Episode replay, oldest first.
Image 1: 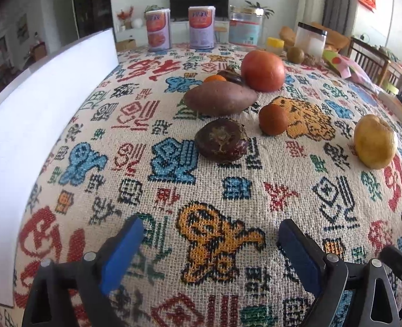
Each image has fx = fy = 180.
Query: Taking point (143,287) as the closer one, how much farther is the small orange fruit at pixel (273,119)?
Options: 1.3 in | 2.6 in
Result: 2.6 in
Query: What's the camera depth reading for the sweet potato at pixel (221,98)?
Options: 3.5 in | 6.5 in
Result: 6.5 in
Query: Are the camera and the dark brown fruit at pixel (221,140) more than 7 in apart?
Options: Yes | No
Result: No
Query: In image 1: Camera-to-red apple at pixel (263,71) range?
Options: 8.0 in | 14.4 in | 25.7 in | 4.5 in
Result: 8.0 in
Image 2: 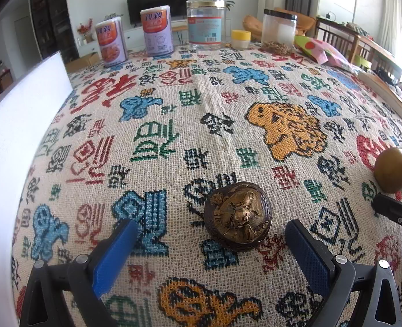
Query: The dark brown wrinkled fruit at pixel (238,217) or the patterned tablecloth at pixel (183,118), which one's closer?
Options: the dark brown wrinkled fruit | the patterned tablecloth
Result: the dark brown wrinkled fruit
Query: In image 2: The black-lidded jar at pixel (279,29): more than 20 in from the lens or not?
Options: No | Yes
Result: No
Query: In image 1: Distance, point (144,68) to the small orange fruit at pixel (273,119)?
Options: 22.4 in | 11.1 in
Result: 11.1 in
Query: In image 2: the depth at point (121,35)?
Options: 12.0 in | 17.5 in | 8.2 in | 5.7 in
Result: 12.0 in
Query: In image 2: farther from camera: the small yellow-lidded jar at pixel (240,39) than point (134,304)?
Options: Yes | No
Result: Yes
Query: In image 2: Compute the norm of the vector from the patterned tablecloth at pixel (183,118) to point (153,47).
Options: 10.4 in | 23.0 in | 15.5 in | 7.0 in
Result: 10.4 in
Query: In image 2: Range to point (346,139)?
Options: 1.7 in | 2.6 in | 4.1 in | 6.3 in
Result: 6.3 in
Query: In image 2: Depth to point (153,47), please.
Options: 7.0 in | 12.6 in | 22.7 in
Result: 12.6 in
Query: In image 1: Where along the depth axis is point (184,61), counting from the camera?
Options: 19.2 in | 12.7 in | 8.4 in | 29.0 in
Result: 12.7 in
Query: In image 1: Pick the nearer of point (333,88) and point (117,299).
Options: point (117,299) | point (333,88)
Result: point (117,299)
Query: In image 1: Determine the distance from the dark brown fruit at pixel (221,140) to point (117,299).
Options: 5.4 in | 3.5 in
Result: 5.4 in
